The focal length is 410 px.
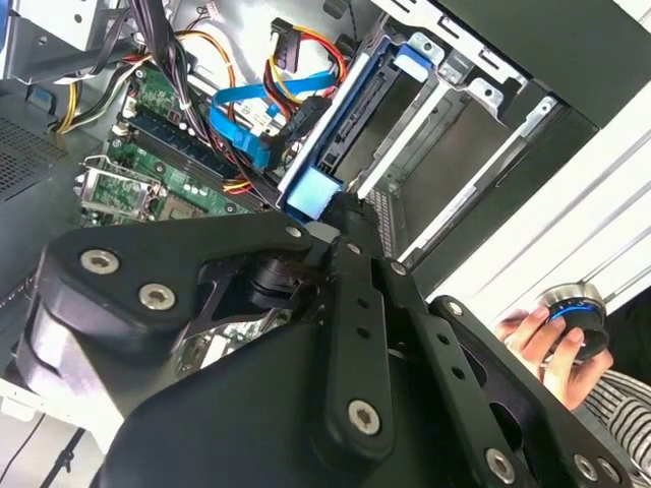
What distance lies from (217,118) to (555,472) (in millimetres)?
176

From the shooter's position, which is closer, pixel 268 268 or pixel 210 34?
pixel 268 268

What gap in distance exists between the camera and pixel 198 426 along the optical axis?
0.187 feet

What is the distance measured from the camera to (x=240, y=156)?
300 millimetres

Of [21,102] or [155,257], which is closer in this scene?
[155,257]

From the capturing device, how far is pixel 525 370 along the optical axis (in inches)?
4.00

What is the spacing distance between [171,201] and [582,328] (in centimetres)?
42.4

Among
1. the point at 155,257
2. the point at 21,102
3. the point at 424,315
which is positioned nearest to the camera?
the point at 155,257

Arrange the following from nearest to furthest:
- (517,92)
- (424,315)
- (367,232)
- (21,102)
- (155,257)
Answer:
(155,257) < (424,315) < (367,232) < (517,92) < (21,102)

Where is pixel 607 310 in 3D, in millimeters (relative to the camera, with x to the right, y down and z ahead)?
(314, 76, 441)

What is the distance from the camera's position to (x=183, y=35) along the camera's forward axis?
0.309 meters

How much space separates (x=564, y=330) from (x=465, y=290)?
0.102 meters

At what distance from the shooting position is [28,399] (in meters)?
0.332

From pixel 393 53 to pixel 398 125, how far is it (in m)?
0.034

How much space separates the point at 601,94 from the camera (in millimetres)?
168

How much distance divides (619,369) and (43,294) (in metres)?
0.887

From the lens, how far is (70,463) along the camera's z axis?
1292mm

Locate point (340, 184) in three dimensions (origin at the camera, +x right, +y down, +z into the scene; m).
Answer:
(0.009, -0.031, 0.221)

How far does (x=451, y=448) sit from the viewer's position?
70 mm

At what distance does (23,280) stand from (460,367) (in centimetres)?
43.2

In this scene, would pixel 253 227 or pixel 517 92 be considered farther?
pixel 517 92

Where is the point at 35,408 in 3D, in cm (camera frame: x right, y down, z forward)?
(-24.3, 14.0, 33.6)

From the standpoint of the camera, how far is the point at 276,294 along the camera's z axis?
109mm
